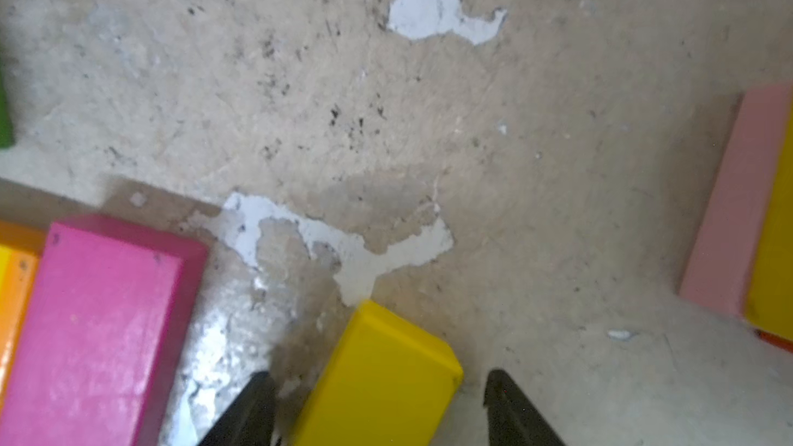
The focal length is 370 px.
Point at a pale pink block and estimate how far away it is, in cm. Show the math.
Position in the image: (716, 279)
Edge pixels: (708, 308), (771, 85)
Span in the image = √((771 − 708)² + (308 − 85)²) = 232 px
True span ≈ 5.9 cm
Distance = focal length × true span / span in the image = 370 × 5.9 / 232 = 9.4 cm
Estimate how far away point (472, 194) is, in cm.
10.1
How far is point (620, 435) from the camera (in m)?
0.11
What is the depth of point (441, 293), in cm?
10.1
